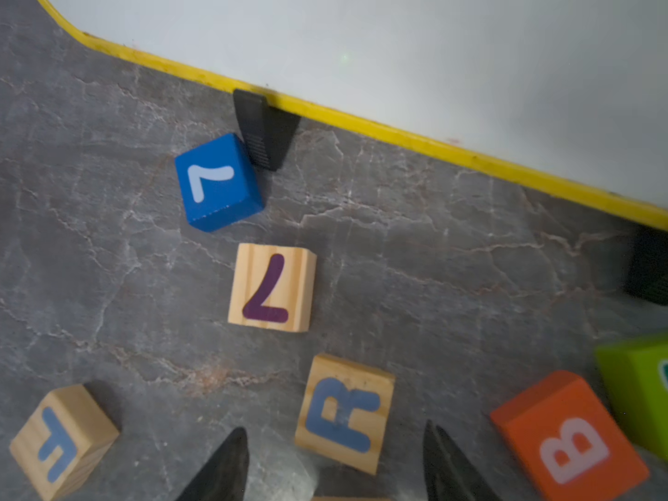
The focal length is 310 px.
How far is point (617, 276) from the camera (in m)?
0.109
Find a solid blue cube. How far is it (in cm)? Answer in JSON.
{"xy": [216, 174], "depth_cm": 12.9}
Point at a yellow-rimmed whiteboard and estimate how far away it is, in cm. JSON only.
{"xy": [622, 97], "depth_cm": 7.9}
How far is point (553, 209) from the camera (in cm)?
11.5
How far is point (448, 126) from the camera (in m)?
0.106
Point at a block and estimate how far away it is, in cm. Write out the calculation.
Location: (579, 459)
Endpoints: (527, 473), (611, 417)
Span in pixels = √((611 - 527)² + (473 - 417)²) = 101 px
Physical span ≈ 2.9 cm
Depth = focal length × physical span / span in pixels = 310 × 2.9 / 101 = 8.9 cm
